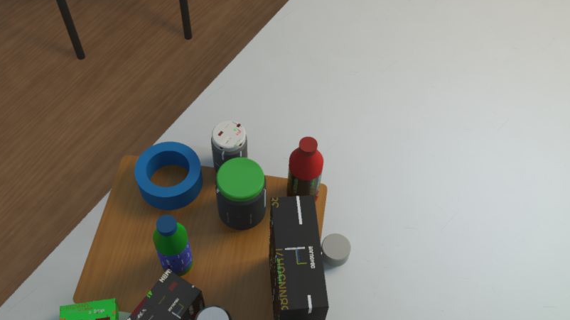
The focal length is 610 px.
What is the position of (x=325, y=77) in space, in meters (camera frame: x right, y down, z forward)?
(0.084, -0.170, 1.263)

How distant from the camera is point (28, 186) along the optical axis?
1.860m

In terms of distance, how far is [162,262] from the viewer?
0.984 meters

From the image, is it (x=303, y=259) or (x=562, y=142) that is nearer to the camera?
(x=303, y=259)

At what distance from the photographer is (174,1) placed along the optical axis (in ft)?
7.580

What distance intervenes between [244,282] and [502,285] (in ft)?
1.430

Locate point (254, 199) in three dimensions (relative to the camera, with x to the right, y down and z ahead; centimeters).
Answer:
(-5.0, 6.4, 99.0)

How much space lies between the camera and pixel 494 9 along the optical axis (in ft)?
4.560

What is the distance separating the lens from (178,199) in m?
1.061

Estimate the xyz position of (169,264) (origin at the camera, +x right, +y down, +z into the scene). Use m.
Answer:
(-0.184, 0.166, 0.974)

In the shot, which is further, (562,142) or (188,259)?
(562,142)

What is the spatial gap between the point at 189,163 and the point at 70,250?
24.8 cm

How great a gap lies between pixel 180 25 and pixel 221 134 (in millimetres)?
1308

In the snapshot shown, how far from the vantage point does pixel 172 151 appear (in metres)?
1.098

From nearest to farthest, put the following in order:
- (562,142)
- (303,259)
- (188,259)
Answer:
(303,259) < (188,259) < (562,142)

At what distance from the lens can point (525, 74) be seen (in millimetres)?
1287

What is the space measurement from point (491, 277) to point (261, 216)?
40.5cm

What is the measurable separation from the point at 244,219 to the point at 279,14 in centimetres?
53.9

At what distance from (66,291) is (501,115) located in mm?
878

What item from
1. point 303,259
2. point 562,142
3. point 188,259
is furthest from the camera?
point 562,142

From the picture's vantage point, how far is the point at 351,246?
1.060 metres

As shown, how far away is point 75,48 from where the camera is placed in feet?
6.859
